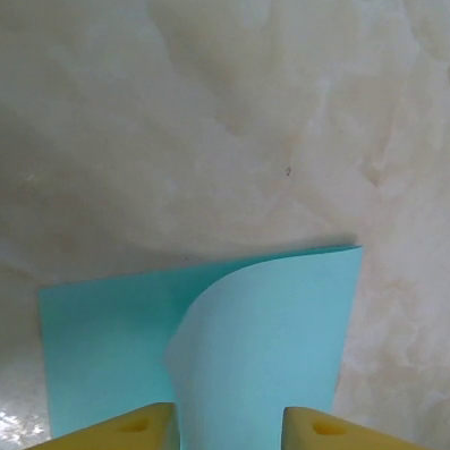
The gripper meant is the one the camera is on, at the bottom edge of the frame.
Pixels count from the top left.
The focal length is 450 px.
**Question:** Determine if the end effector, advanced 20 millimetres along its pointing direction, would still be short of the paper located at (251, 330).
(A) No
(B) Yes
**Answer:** B

